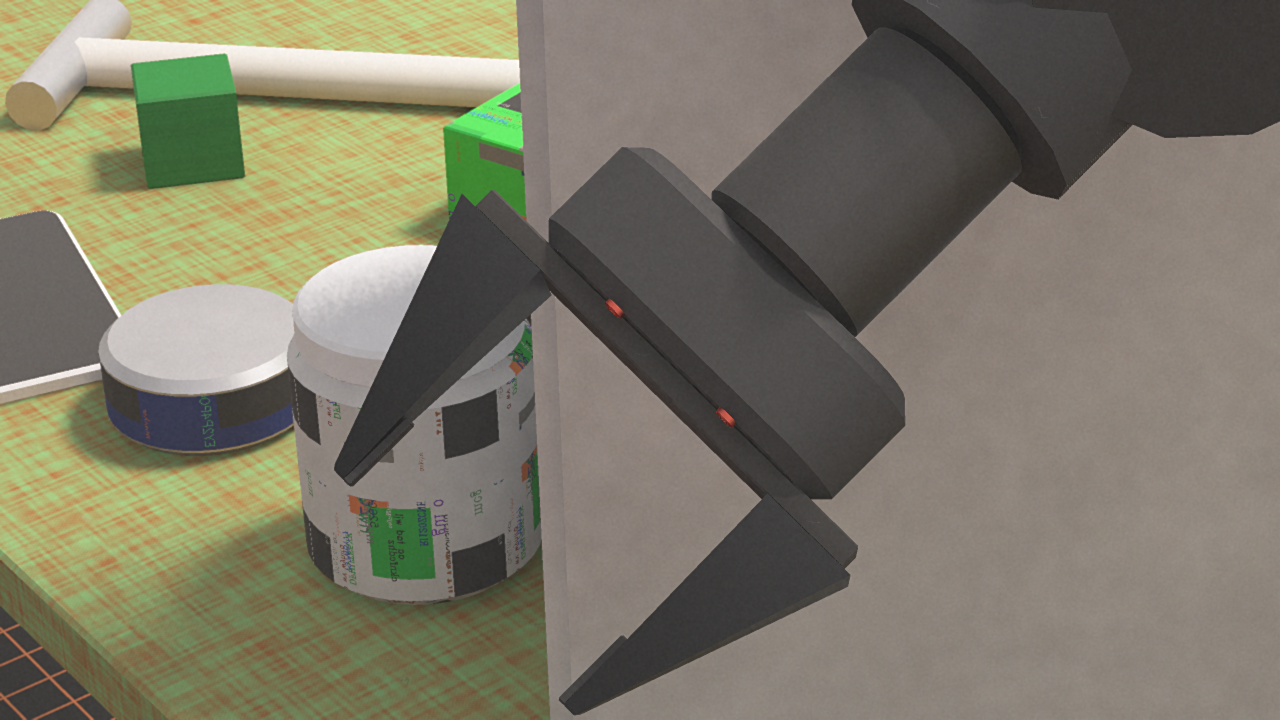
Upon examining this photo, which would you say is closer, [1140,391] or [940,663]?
[1140,391]

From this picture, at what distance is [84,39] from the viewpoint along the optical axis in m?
1.294

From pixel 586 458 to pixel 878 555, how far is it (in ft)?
0.304

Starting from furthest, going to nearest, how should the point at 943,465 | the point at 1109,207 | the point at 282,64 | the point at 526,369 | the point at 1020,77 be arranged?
the point at 282,64, the point at 526,369, the point at 943,465, the point at 1109,207, the point at 1020,77

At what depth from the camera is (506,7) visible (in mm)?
1386

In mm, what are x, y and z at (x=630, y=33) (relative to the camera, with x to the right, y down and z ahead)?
(-3, -88, 680)

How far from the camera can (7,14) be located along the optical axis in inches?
54.76

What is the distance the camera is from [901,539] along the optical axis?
0.755 m

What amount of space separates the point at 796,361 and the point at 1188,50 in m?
0.108

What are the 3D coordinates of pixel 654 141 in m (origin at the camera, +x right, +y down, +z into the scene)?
(0.004, -0.060, 0.696)

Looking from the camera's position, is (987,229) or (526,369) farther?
(526,369)

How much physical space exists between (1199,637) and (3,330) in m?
0.545

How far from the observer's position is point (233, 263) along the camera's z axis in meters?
1.136

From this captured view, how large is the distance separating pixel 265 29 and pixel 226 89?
0.612 feet

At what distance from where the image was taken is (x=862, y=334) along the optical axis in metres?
0.721

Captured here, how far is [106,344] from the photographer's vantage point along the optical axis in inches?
39.63

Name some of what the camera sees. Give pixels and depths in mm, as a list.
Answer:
- cube [188, 120]: 1188 mm
- hammer [253, 70]: 1273 mm

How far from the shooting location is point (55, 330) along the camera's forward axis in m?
1.070
